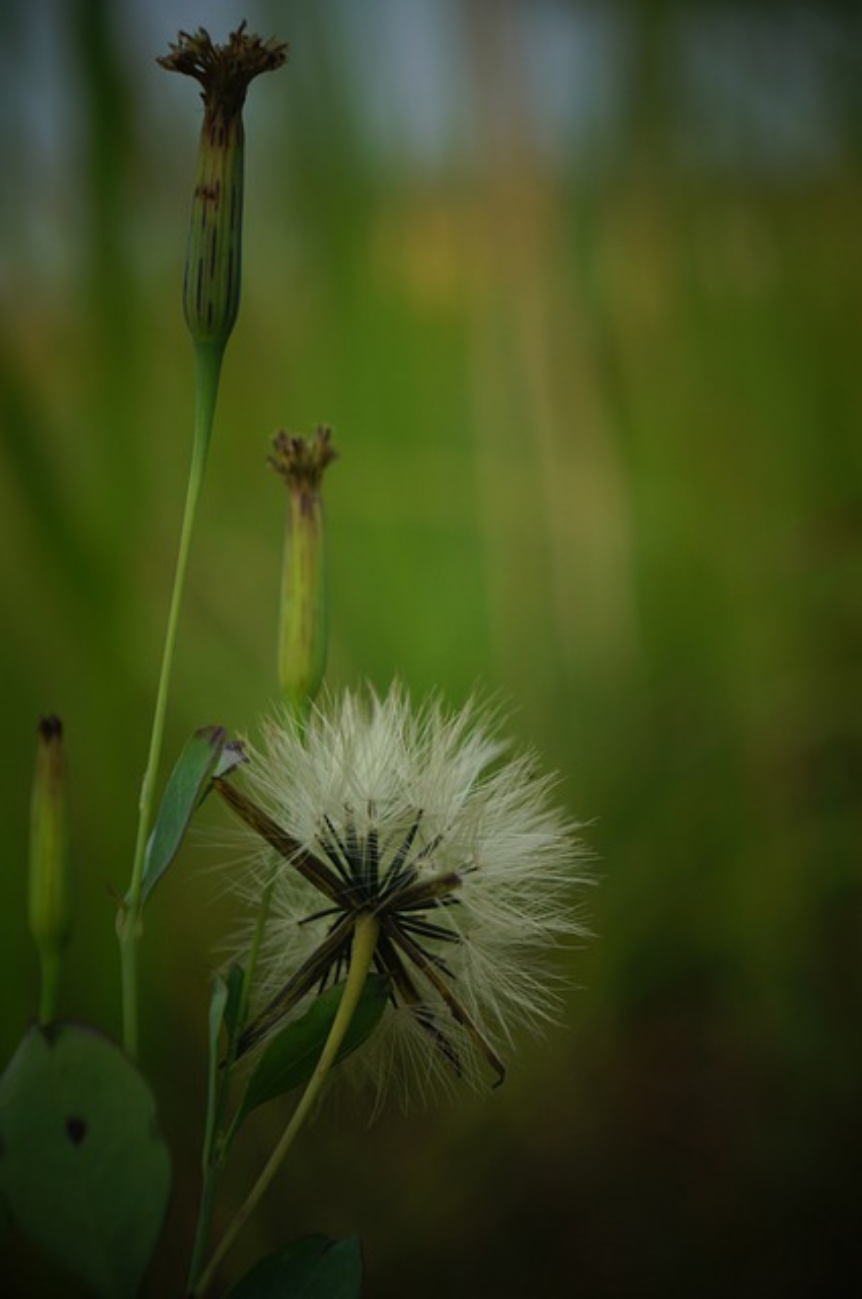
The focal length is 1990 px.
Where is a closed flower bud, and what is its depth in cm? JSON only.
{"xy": [220, 171], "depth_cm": 14.7}
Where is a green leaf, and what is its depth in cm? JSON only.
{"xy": [213, 1060], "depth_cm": 13.9}
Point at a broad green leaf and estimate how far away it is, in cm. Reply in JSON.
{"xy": [181, 800], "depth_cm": 14.5}
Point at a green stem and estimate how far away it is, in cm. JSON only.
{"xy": [161, 709], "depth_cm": 14.2}
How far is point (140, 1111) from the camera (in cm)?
13.6
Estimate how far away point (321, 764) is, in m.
0.160
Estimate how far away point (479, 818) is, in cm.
16.0
